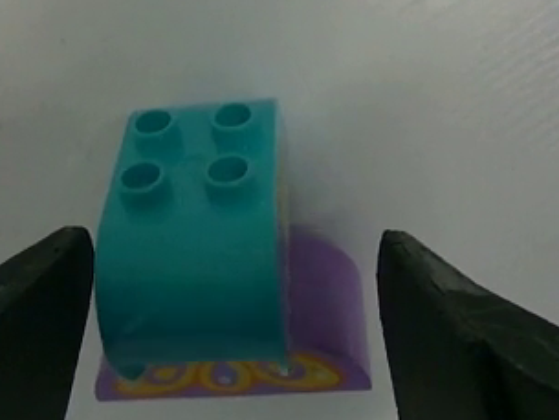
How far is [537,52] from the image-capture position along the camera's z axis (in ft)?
0.54

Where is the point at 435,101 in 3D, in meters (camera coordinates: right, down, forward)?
(0.037, -0.026, 0.170)

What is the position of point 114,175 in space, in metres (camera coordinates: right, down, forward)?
(-0.032, -0.007, 0.137)

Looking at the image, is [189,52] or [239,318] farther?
[189,52]

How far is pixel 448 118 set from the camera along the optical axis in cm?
17.1

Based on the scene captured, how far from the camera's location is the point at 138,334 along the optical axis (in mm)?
127

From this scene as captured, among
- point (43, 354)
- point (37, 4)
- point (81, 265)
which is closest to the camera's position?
point (43, 354)

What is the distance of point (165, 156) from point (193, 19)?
4.5 cm

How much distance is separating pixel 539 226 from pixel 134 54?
108 mm

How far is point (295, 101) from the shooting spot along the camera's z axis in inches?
6.78

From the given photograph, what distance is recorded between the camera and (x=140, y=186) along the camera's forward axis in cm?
13.7

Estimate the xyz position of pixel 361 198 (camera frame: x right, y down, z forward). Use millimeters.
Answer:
(20, -3, 179)

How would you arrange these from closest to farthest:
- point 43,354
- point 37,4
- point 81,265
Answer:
point 43,354 → point 81,265 → point 37,4

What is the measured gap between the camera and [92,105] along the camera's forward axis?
0.575 ft

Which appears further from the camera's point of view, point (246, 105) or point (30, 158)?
point (30, 158)

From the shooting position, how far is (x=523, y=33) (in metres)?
0.16

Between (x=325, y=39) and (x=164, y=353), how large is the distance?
82 mm

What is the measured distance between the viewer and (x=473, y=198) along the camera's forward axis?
17.7 centimetres

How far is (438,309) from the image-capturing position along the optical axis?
101 mm

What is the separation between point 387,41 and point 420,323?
3.09 inches

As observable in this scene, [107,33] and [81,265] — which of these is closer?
[81,265]

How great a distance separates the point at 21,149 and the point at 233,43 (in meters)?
0.06
